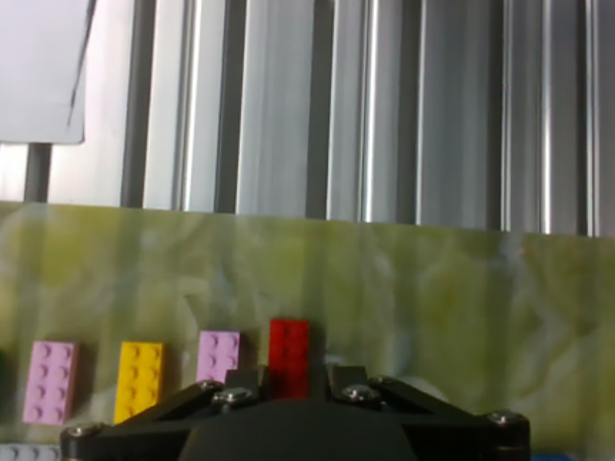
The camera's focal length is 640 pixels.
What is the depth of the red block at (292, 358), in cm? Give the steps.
Real size ≈ 1.6 cm
Edge pixels: (268, 358), (307, 359)
Size in the image = √((307 - 268)² + (359 - 358)²) = 39 px
Depth = focal length × real size / size in the image = 640 × 1.6 / 39 = 26.3 cm
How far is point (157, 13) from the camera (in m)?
0.287
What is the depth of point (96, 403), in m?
0.265
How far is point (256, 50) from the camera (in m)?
0.288
